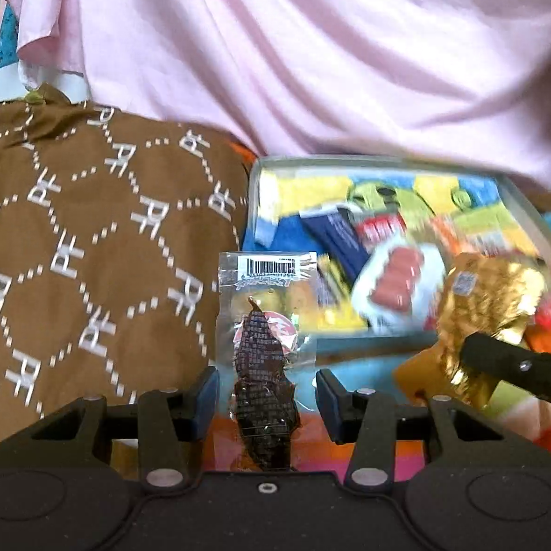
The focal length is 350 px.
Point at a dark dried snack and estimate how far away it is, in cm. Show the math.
Pixel: (267, 416)
Endpoints: (234, 390), (290, 382)
Size in pixels = sqrt((290 - 234)^2 + (390 - 382)^2) = 57 px
Real size: about 2.4 cm
Distance = focal length * real size / size in pixels = 350 * 2.4 / 57 = 14.7 cm
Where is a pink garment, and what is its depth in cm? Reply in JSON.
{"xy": [467, 68], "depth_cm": 33.8}
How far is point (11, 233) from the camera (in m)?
0.232
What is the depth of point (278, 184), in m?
0.408
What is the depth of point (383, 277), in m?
0.276
